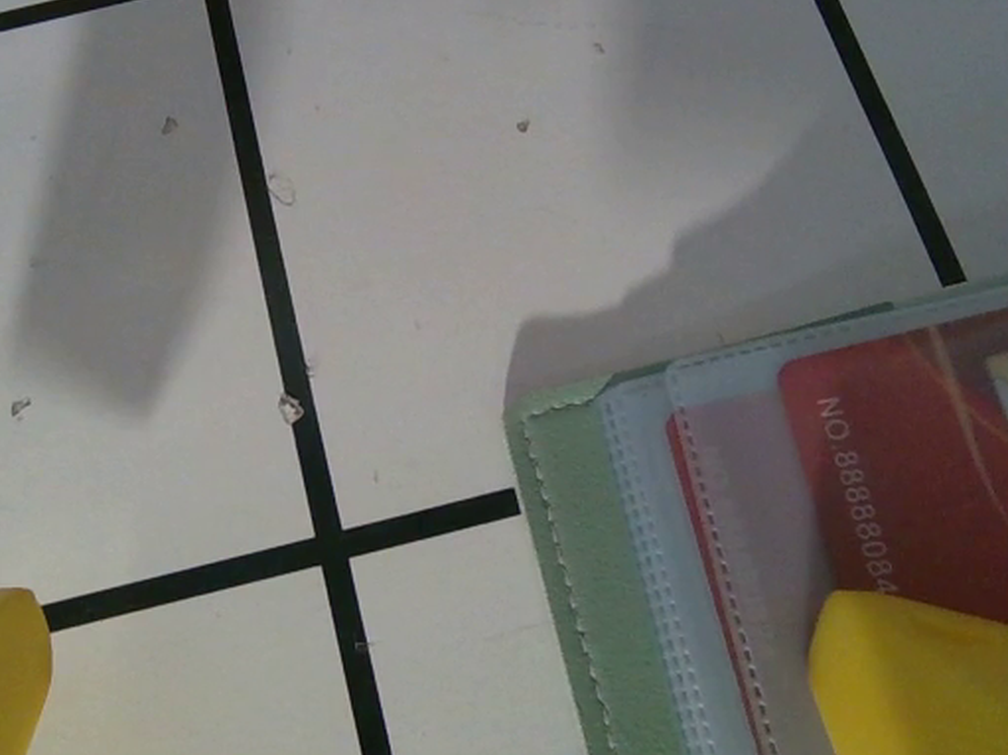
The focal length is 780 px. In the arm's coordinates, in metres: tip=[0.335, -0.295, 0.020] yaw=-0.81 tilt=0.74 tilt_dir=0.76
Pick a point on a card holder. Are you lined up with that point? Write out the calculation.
Card holder: pixel (590, 602)
Spot straight below the gripper: (429, 623)
Error right in the picture: about 0.022 m
Error up in the picture: about 0.003 m
Picture right, in the arm's axes = (cos(yaw), sin(yaw)) = (cos(-0.81), sin(-0.81)) = (0.689, -0.724)
Picture up, in the arm's axes = (-sin(yaw), cos(yaw)) = (0.724, 0.689)
Move = error right * picture right + error up * picture up = 0.022 * (0.689, -0.724) + 0.003 * (0.724, 0.689) = (0.017, -0.014) m
Goal = tip + move = (0.335, -0.295) + (0.017, -0.014) = (0.352, -0.309) m
Length of the move = sqrt(0.017^2 + (-0.014)^2) = 0.022 m
Lined up (within 0.02 m)? 0.022 >= 0.02, so no
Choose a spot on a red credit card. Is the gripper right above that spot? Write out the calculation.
Red credit card: pixel (945, 472)
Spot straight below the gripper: (429, 623)
Error right in the picture: about 0.066 m
Error up in the picture: about 0.019 m
Picture right, in the arm's axes = (cos(yaw), sin(yaw)) = (cos(-0.81), sin(-0.81)) = (0.689, -0.724)
Picture up, in the arm's axes = (-sin(yaw), cos(yaw)) = (0.724, 0.689)
Move = error right * picture right + error up * picture up = 0.066 * (0.689, -0.724) + 0.019 * (0.724, 0.689) = (0.059, -0.035) m
Goal = tip + move = (0.335, -0.295) + (0.059, -0.035) = (0.394, -0.330) m
Length of the move = sqrt(0.059^2 + (-0.035)^2) = 0.069 m
Lined up (within 0.02 m)? 0.069 >= 0.02, so no
